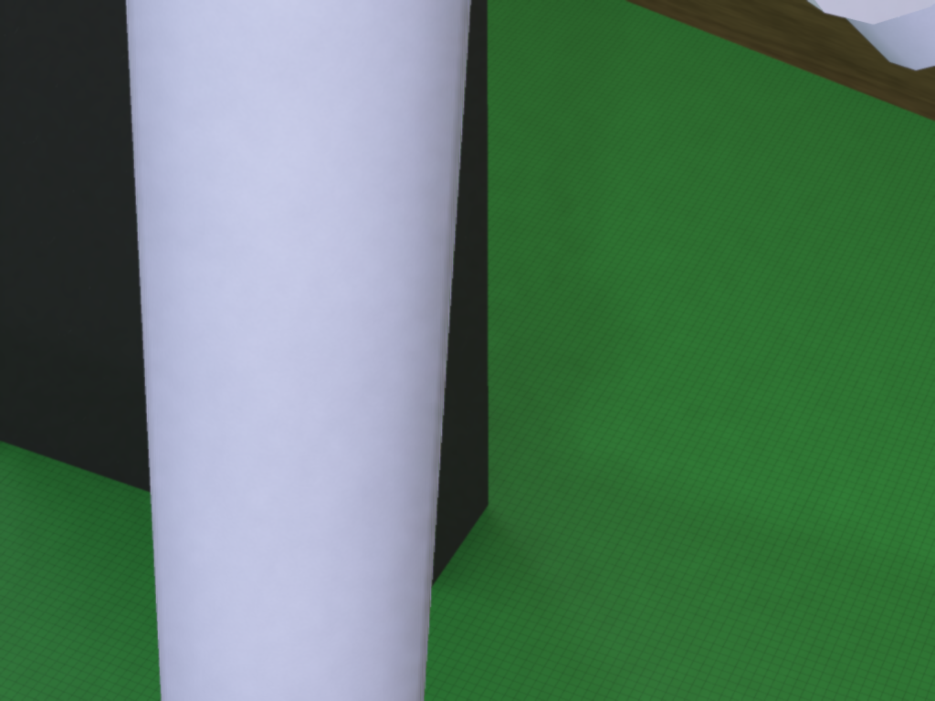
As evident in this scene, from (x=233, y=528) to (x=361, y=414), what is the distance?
39 mm

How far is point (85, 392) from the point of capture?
230.6 centimetres

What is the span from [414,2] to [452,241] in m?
0.066

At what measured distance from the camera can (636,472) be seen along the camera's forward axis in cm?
239.2

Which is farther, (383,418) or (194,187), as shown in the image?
(383,418)

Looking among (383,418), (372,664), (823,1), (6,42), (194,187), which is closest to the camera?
(194,187)

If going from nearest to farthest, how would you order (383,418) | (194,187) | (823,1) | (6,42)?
(194,187), (383,418), (823,1), (6,42)

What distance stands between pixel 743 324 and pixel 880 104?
0.652 m

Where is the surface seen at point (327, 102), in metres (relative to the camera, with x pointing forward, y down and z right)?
(0.327, -0.043, -0.024)

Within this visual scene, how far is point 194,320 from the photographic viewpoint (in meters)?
0.360

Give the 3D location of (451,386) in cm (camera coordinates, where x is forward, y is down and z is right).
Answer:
(211.2, 4.0, -1.8)

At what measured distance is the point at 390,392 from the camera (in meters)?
0.372

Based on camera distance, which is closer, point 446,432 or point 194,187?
point 194,187

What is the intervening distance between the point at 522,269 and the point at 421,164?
94.14 inches

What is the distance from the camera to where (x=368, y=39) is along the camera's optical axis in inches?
12.72

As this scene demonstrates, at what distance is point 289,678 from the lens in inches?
16.14

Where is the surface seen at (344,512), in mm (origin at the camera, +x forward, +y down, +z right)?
(385, 33, -25)

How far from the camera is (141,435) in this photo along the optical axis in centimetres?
230.7

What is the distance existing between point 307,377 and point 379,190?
4.2cm

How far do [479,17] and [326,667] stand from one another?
5.085 ft

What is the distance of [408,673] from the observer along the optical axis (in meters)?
0.431

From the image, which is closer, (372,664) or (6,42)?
(372,664)

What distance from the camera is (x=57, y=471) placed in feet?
7.881
